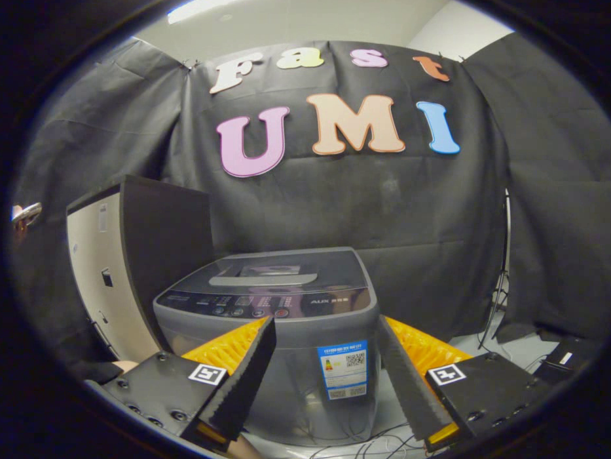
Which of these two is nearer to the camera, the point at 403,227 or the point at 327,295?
the point at 327,295

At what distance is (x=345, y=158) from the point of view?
688 millimetres

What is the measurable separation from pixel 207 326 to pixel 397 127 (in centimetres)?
85.5

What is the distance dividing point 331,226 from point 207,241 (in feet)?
1.291

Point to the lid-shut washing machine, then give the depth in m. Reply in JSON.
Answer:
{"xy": [275, 300], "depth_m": 0.262}

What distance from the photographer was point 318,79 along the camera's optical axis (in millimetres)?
688

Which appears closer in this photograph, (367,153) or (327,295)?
(327,295)

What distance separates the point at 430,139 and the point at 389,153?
0.654 feet

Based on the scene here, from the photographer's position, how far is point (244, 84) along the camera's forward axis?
73.2 cm

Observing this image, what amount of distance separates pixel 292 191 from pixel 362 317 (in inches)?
23.02

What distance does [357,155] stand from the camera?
26.87 inches

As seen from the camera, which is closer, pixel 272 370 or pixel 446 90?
pixel 272 370

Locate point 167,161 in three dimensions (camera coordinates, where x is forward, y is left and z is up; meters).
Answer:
(0.758, 0.614, 0.341)

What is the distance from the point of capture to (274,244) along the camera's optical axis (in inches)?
29.22

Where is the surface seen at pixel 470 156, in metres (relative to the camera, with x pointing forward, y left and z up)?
(0.636, -0.657, 0.357)

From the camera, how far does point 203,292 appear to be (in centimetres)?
30.1

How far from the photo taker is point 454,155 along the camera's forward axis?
2.131 feet

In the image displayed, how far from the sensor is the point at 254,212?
2.471ft
